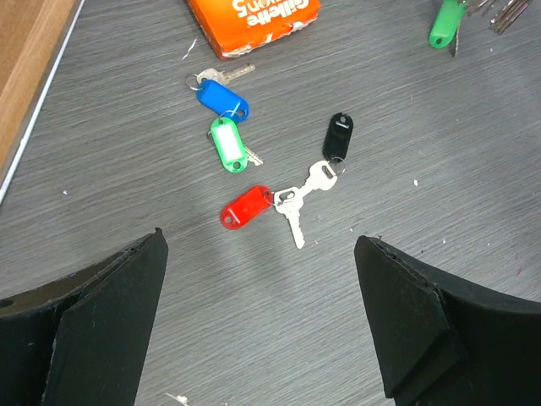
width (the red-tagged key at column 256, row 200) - 2.1cm
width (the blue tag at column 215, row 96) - 2.2cm
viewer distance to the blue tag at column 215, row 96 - 28.0cm
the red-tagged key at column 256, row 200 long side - 4.9cm
